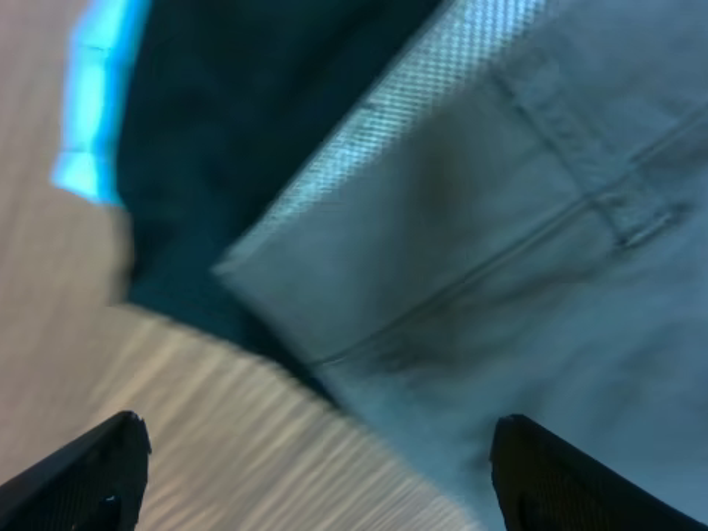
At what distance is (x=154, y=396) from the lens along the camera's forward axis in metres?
0.188

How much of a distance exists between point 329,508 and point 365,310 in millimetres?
94

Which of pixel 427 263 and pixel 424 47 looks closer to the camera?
pixel 424 47

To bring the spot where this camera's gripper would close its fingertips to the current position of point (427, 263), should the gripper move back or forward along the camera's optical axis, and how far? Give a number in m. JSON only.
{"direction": "forward", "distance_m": 0.055}

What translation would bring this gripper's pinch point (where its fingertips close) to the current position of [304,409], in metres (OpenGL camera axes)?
(-0.012, -0.020, -0.086)

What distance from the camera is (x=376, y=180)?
141 mm

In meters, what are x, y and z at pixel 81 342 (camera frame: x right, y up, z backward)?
(-0.110, -0.031, -0.185)

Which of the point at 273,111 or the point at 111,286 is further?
the point at 111,286

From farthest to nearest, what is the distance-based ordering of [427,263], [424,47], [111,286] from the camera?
[111,286]
[427,263]
[424,47]

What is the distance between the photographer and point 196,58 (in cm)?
13.4

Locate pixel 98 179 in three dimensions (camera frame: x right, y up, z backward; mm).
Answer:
(-87, 29, -156)

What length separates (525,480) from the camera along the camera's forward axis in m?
0.083

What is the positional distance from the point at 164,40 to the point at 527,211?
0.116 m

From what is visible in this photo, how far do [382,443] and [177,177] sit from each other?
0.392ft

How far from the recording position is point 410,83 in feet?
0.430

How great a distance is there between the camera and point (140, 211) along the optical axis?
15.0 centimetres

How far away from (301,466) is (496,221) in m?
0.121

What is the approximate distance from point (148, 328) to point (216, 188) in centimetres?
6.9

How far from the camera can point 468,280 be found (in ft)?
0.492

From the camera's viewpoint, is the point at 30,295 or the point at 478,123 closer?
the point at 478,123

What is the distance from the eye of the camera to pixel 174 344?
0.180 metres

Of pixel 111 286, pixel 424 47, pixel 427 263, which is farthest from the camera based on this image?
pixel 111 286

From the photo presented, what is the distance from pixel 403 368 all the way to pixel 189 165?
0.095 meters

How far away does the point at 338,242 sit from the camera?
14.9 centimetres

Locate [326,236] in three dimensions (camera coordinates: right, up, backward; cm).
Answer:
(-0.9, 0.9, -14.8)

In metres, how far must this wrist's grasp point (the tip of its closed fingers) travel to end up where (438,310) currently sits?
0.071

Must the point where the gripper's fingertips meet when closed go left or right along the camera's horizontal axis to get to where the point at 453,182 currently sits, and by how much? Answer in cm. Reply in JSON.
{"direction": "right", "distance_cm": 3.6}
